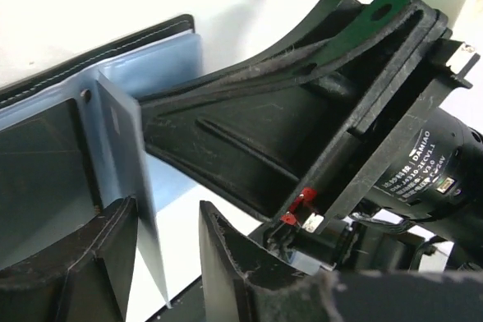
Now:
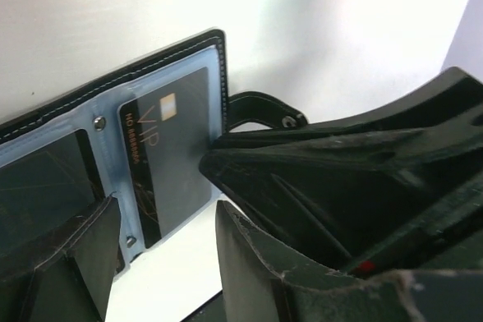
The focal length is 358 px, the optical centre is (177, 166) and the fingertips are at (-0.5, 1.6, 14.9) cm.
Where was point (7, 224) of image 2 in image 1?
[4, 190]
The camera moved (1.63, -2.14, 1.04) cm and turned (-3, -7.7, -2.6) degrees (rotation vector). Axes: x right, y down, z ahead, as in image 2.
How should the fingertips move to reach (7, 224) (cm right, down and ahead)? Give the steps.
Match in image 1: (4, 190)
Lens distortion: small
Corrected for the turn = (4, 190) rotated by (3, 7.7, 2.6) degrees = (60, 164)
Disparity in y = 164 - 224 = -60 px
Pixels from centre = 164 - 166 = -2 px
Depth = (focal length × move down - pixels from centre × move ahead) / disparity = (358 × (-2.14) - (-2) × 1.04) / (-60) = (-766.12 - (-2.08)) / (-60) = -764.04 / (-60) = 12.7 cm
Right of the camera = (x - centre x) × depth / focal length = (7 - 177) × 12.7 / 358 = -6.0 cm
Down from the camera = (y - centre y) × depth / focal length = (224 - 166) × 12.7 / 358 = 2.1 cm
From the fingertips = (right, down, depth) - fingertips = (-6.0, 2.1, 12.7) - (-0.5, 1.6, 14.9) = (-5.5, 0.5, -2.2) cm
Between the fingers? no
